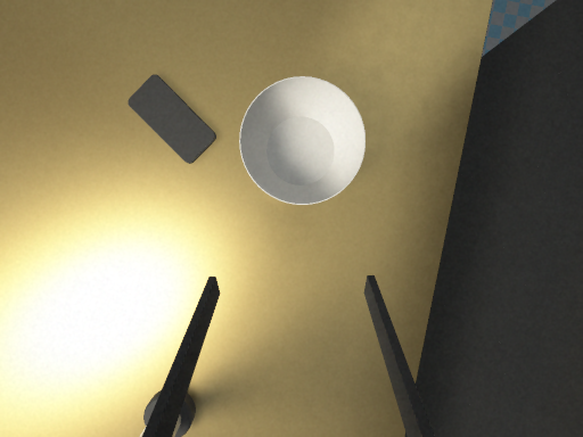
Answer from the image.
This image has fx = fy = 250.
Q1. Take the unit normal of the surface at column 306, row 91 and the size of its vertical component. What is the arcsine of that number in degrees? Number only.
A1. 23

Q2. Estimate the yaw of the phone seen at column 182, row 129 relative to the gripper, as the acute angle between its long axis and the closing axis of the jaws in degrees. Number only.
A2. 46

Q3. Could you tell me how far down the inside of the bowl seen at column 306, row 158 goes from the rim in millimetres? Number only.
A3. 68

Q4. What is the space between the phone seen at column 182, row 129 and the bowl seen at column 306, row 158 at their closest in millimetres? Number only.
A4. 75

